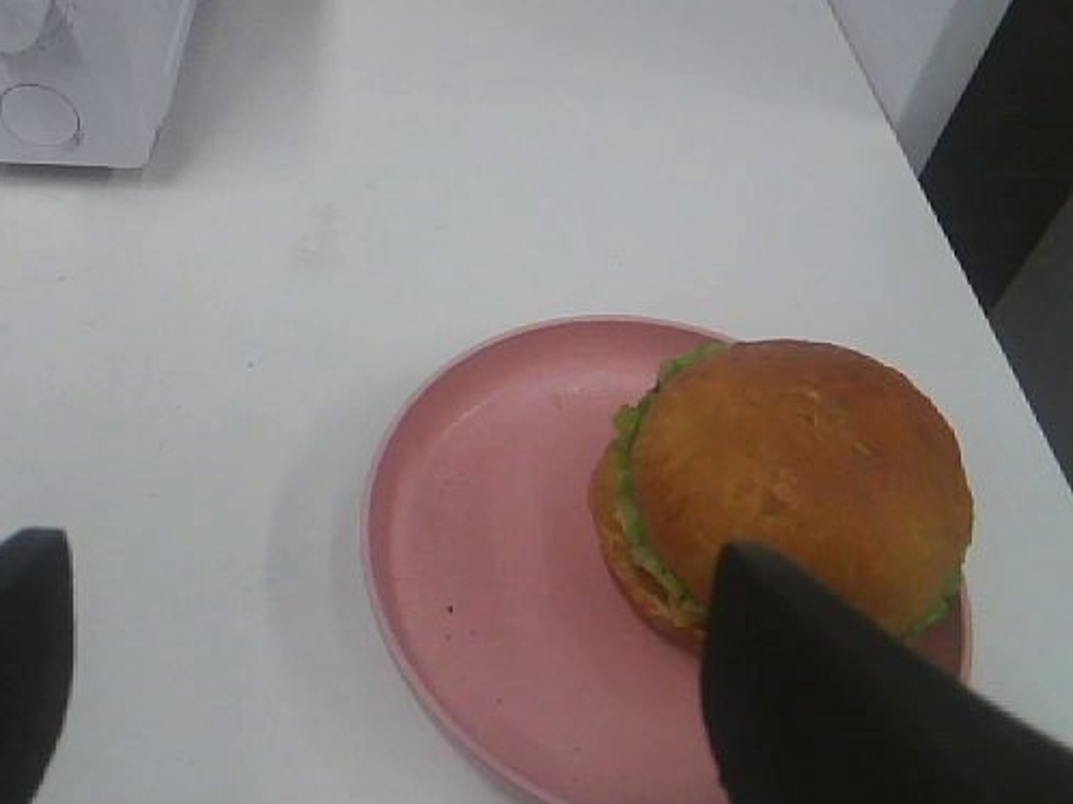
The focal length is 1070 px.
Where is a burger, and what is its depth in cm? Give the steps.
Location: (789, 488)
Opposite edges: (591, 499), (970, 492)
Apparent size = sqrt((970 - 591)**2 + (499 - 492)**2) = 379 px
Actual size ~ 11.7 cm
Depth = focal length * actual size / apparent size = 1070 * 11.7 / 379 = 33.0 cm
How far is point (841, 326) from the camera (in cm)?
48.4
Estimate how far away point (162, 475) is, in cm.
41.8
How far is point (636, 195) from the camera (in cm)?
53.9
